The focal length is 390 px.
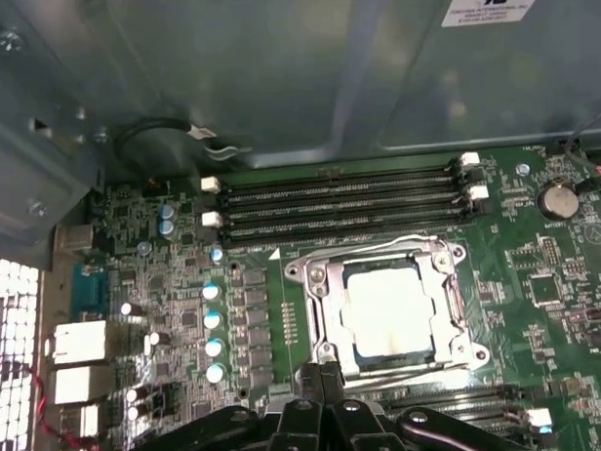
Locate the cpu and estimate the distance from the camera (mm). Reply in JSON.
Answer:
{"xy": [388, 311], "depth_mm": 204}

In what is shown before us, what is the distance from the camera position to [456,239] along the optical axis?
22.5cm

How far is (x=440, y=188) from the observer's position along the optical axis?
228mm

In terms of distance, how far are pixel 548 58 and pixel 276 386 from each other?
0.199 m

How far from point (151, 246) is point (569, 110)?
0.244 meters

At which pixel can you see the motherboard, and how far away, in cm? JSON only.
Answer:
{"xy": [533, 271], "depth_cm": 22.0}

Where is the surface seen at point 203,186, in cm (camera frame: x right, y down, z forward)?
(-5.3, -2.1, 21.2)

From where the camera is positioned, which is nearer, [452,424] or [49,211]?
[452,424]

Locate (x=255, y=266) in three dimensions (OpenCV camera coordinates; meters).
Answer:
(-0.025, 0.023, 0.217)

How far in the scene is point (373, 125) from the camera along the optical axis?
0.205 m

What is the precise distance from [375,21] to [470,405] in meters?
0.186

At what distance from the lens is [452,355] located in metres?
0.201

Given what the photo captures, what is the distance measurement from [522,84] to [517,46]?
3.3cm

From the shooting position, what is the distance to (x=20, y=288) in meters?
0.162

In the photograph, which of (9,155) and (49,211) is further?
(49,211)

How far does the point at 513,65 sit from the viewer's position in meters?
0.169

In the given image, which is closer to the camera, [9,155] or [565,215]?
[9,155]

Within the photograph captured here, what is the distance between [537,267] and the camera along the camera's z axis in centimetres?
22.1

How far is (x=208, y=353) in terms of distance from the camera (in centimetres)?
19.5
